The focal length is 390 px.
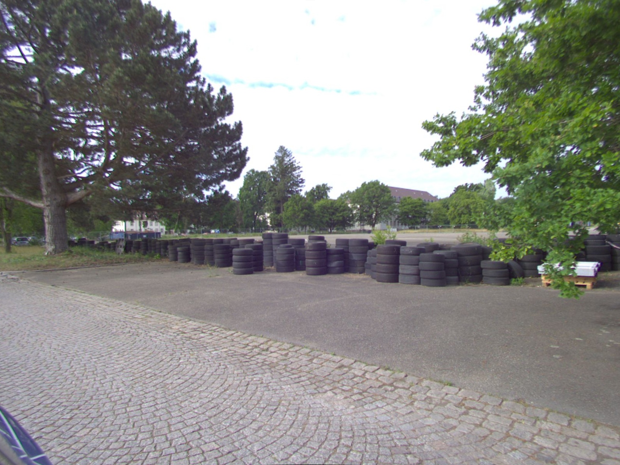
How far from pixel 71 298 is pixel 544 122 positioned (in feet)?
33.6

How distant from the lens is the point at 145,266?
58.1 feet

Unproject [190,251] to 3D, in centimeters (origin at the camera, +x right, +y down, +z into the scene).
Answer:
(-596, 92, 1933)

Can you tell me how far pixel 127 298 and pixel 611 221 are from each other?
9.04 meters

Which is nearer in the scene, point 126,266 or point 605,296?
point 605,296

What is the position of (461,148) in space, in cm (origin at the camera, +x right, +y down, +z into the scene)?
(198, -107, 504)

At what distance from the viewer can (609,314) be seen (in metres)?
6.25

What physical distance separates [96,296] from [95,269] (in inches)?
328

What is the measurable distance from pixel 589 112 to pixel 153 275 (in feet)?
43.0

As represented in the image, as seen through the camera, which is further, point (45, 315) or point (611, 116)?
point (45, 315)

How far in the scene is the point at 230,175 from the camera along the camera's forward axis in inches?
846

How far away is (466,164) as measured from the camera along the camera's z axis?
567 cm

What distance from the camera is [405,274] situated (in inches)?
402

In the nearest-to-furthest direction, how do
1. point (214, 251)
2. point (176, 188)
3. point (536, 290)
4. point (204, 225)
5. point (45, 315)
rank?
point (45, 315), point (536, 290), point (214, 251), point (204, 225), point (176, 188)

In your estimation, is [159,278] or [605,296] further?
[159,278]

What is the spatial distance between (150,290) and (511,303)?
841 centimetres

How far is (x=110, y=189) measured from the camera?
49.1 ft

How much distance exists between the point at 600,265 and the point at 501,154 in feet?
18.6

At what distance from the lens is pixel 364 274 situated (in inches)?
487

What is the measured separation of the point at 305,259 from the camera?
13.4m

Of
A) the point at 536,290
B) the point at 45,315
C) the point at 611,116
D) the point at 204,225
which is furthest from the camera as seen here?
the point at 204,225

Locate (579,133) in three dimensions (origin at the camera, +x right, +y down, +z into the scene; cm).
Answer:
(267, -96, 382)

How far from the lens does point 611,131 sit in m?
3.90
